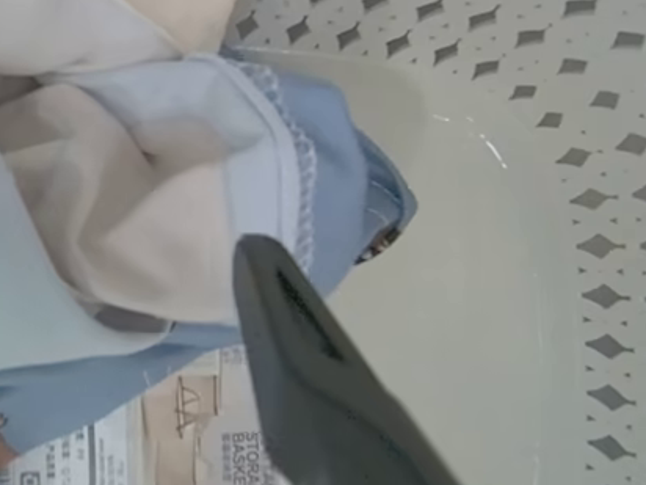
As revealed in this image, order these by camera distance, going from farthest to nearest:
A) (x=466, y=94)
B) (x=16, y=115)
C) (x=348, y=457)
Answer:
(x=466, y=94)
(x=16, y=115)
(x=348, y=457)

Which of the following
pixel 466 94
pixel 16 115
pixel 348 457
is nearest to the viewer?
pixel 348 457

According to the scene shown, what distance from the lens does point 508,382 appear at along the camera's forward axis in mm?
210

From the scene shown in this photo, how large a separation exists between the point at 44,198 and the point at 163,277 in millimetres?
24

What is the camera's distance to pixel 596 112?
18.3cm

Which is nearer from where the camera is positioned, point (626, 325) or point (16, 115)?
point (16, 115)

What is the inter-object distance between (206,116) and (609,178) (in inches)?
4.00

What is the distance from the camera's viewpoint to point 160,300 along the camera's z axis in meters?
0.130

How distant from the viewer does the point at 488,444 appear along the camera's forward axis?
8.28 inches

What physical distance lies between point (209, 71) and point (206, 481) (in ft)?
0.345

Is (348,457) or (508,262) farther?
(508,262)

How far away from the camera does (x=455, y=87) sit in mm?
194

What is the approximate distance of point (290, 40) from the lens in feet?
0.569

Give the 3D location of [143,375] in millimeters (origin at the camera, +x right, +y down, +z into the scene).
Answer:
(-38, 29, 168)

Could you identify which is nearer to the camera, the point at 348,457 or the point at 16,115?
the point at 348,457

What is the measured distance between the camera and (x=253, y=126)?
127 mm

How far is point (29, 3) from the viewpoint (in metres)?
0.114

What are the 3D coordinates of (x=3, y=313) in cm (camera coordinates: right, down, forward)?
(-5.0, 1.2, 11.8)

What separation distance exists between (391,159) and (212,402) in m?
0.069

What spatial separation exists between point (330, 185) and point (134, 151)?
3.3 centimetres

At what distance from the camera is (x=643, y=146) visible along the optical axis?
0.180m

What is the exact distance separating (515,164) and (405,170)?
0.084ft

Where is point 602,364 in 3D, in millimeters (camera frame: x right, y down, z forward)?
(60, 26, 201)
